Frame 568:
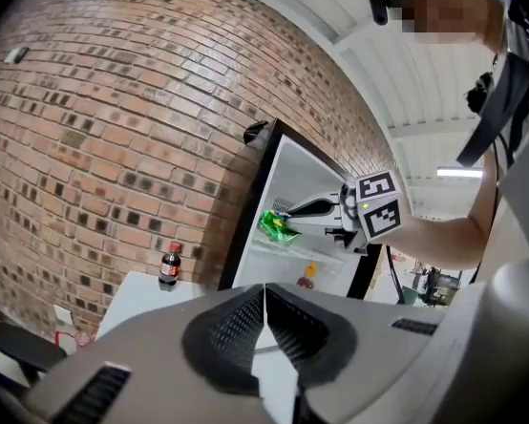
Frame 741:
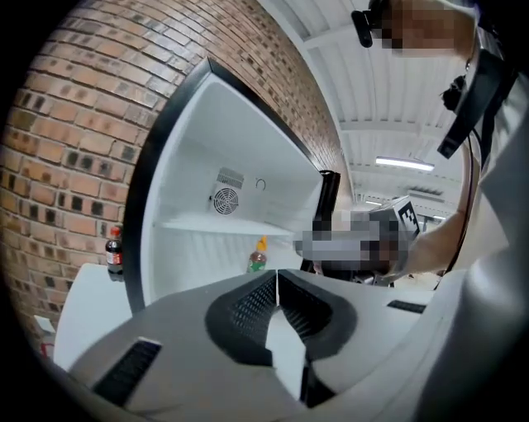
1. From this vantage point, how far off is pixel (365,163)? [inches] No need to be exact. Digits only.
116
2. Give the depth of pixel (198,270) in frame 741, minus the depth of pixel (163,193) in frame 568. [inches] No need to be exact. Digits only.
-3
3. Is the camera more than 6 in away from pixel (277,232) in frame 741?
Yep
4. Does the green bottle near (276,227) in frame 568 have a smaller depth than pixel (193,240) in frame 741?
Yep
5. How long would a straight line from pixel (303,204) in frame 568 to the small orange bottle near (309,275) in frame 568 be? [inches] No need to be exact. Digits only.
11
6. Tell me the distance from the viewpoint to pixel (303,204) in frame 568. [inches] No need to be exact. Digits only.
11
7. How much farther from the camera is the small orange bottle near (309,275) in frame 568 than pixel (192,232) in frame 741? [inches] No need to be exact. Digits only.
4
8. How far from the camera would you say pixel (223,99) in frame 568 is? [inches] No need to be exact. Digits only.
18
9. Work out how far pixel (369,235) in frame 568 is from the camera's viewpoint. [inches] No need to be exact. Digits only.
7
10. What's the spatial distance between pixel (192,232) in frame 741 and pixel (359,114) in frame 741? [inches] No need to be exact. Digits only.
108
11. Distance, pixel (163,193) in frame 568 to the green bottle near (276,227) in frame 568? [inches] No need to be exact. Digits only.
16
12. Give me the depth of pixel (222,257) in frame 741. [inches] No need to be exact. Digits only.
15
